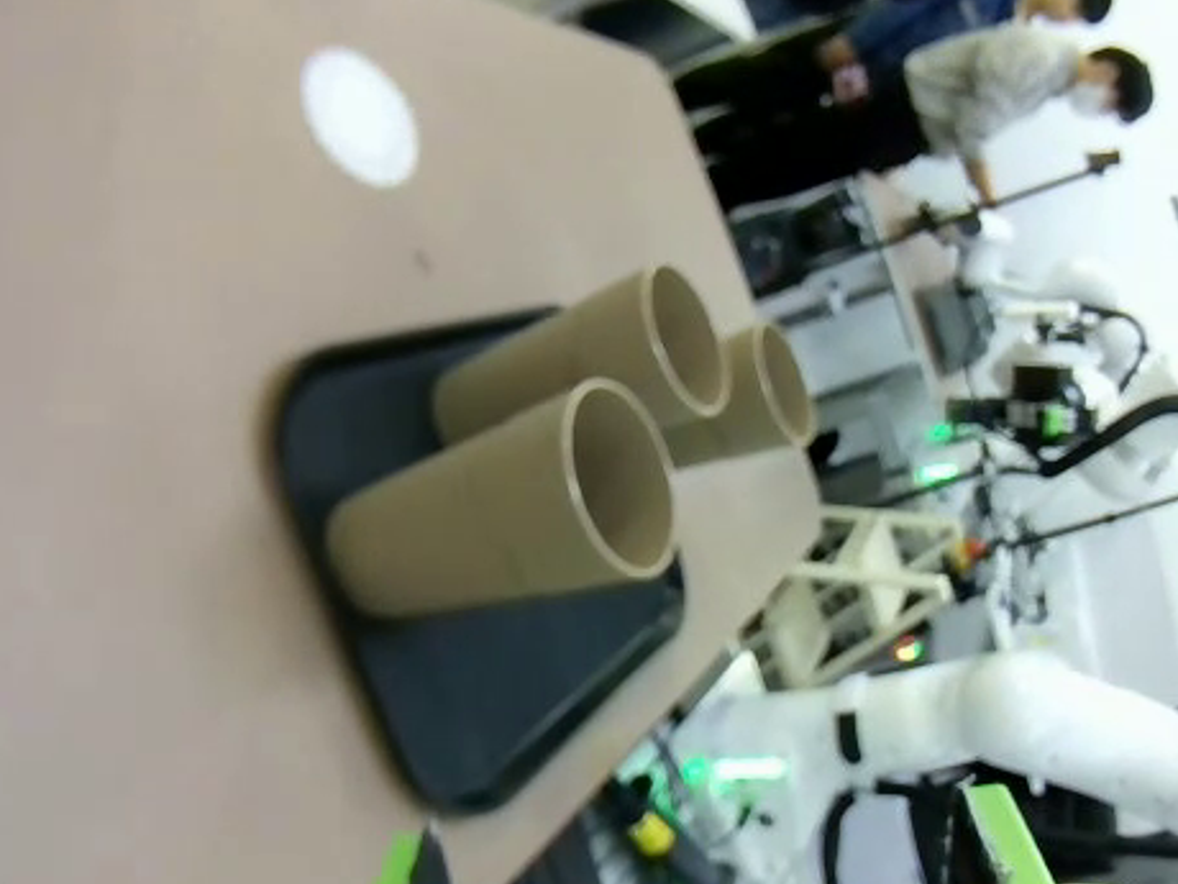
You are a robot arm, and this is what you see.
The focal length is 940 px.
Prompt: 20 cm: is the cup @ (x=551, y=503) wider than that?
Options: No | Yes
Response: No

